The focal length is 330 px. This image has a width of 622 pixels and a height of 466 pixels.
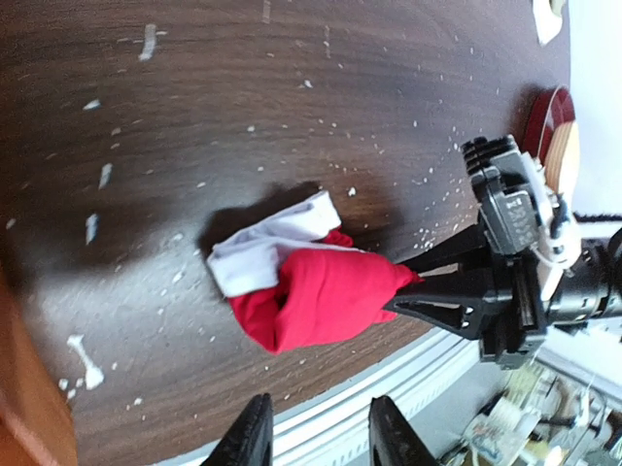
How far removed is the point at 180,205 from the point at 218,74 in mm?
61

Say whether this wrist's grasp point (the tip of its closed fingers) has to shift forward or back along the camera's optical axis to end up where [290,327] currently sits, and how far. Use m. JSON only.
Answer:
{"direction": "forward", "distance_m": 0.047}

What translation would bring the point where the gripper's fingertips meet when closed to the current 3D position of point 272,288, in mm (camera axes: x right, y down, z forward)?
(-23, -31, 52)

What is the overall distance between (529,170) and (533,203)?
14 mm

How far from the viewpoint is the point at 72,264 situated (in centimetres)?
11.1

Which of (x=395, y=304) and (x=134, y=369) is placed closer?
(x=134, y=369)

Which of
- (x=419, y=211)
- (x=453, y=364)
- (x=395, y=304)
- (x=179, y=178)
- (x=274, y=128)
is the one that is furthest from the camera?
(x=453, y=364)

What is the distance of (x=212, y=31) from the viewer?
0.117 meters

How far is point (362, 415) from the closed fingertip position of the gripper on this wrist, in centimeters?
22.8

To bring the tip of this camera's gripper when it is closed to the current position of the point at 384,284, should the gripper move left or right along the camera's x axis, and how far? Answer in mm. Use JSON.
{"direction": "right", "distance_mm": 34}

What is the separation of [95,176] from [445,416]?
56.2 cm

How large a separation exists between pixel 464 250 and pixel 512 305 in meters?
0.044

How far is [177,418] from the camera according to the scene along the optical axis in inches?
6.44

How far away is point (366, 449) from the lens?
0.317m

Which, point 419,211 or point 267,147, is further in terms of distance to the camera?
point 419,211

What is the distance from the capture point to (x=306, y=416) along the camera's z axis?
9.27 inches

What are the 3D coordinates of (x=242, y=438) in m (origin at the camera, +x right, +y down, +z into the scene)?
(-0.019, 0.047, 0.068)

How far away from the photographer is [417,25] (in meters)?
0.187

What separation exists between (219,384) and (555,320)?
8.23 inches

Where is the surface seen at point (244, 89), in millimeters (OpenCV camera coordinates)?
(-35, -70, 136)

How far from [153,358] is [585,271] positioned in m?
0.249

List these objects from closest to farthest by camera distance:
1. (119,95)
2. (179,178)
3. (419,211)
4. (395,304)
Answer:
(119,95), (179,178), (395,304), (419,211)

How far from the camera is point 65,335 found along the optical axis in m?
0.114

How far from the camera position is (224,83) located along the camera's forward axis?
0.130 m

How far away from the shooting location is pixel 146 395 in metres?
0.148

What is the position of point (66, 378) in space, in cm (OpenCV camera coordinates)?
(-12.4, 6.6, 11.7)

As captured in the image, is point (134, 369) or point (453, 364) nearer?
point (134, 369)
